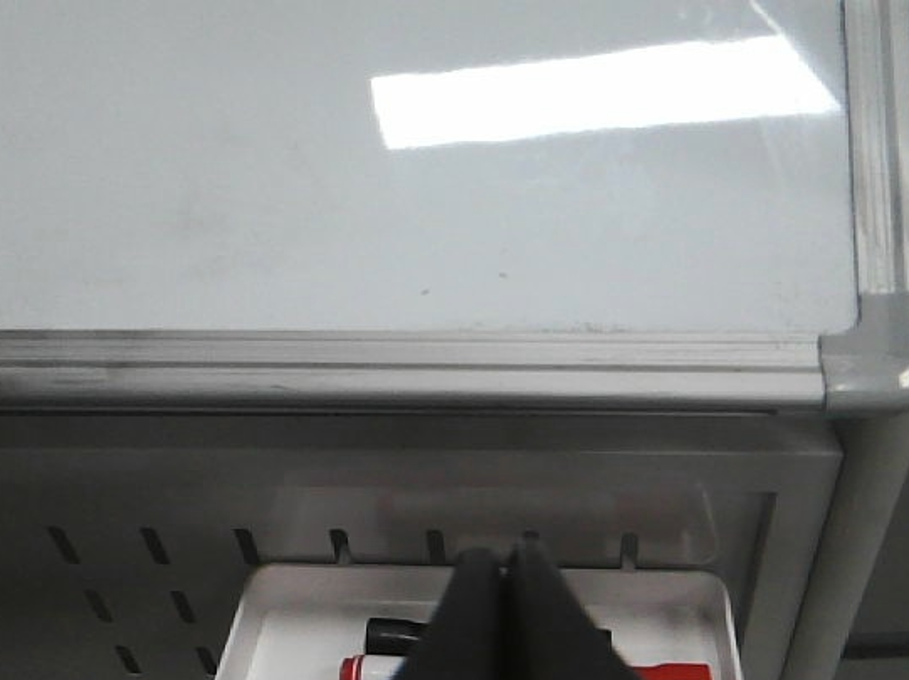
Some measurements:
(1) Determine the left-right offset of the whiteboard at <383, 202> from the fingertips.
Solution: 1.3 in left, approximately.
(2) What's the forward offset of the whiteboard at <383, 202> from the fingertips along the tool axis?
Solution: The whiteboard at <383, 202> is 5.6 in ahead.
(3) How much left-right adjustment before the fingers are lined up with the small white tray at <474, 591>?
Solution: Approximately 0.2 in left.
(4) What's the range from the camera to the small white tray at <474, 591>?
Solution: 3.8 in.
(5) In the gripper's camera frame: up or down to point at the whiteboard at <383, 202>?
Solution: Up, as the camera sees it.
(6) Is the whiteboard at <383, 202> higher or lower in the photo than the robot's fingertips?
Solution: In the photo, the whiteboard at <383, 202> appears higher than the robot's fingertips.
